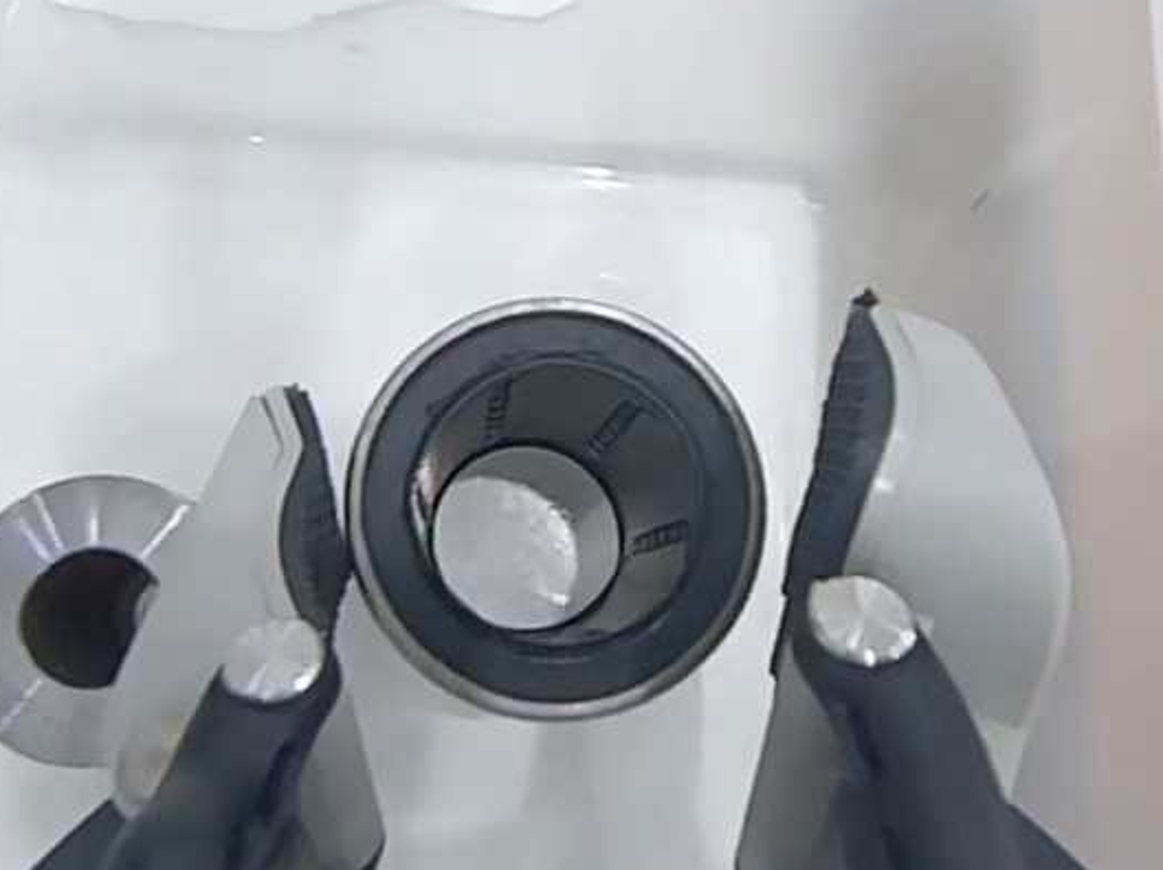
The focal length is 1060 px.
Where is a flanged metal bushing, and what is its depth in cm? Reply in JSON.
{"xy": [58, 618], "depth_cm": 14.0}
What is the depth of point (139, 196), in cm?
20.2
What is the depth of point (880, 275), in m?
0.205
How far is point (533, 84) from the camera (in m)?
0.190
